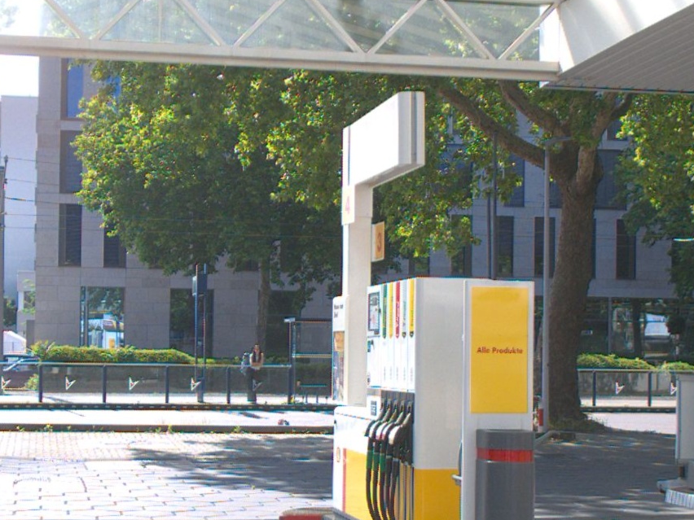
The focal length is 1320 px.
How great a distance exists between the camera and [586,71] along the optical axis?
56.8ft

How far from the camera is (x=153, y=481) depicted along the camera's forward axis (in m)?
15.6

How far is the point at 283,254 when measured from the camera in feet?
201

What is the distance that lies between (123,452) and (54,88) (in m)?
55.8

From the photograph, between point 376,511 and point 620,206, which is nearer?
point 376,511

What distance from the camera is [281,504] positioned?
43.4 ft

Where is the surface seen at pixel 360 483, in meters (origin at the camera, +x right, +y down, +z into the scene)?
(0.10, 1.64, 10.06)

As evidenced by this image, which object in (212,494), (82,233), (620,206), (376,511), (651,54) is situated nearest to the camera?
(376,511)

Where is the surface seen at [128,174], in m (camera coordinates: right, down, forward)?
(-10.19, -3.80, 60.85)

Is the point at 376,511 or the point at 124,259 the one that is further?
the point at 124,259

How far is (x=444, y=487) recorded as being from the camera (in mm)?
8555

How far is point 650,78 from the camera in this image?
17.8m

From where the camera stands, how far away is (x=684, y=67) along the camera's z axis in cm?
1711

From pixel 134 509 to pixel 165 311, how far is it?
6160cm

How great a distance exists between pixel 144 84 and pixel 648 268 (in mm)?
59924

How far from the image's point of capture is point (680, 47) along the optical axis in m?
16.1

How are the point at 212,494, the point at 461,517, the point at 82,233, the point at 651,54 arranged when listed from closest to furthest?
the point at 461,517 < the point at 212,494 < the point at 651,54 < the point at 82,233

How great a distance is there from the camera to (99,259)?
73.0 meters

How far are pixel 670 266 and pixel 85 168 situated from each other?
32.0 m

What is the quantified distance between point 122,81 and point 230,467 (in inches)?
452

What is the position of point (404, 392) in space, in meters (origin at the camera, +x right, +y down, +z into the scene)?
(0.39, 0.87, 9.08)

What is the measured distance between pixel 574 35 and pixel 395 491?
971cm
